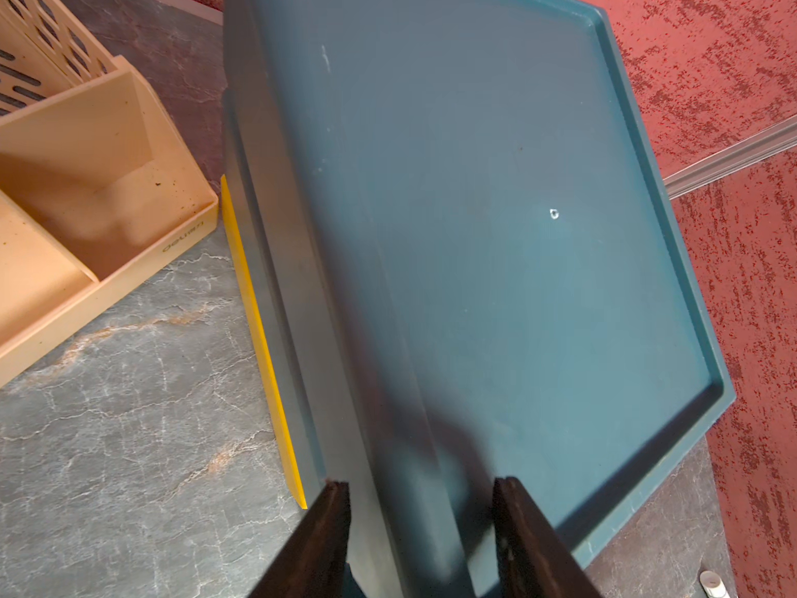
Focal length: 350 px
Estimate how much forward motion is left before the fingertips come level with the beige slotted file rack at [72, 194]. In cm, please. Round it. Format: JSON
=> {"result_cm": 17}
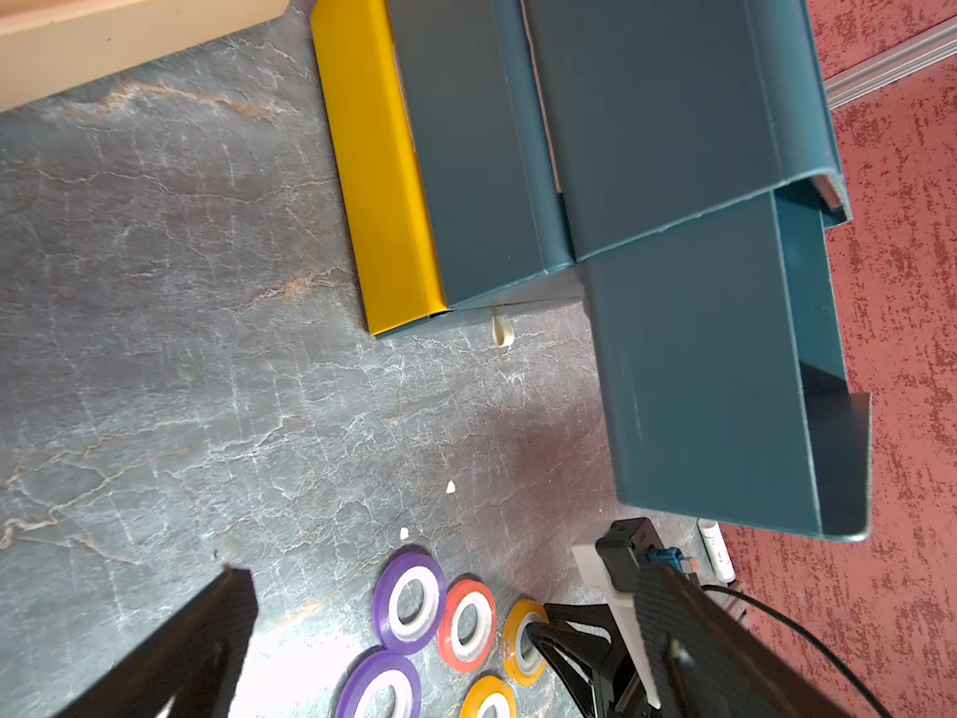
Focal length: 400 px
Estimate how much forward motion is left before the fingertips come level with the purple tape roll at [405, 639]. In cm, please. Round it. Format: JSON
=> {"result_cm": 9}
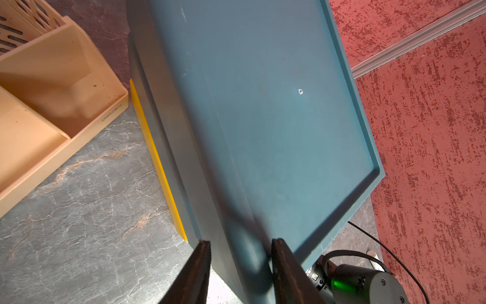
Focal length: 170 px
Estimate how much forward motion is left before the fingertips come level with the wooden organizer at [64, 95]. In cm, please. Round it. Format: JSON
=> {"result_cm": 17}
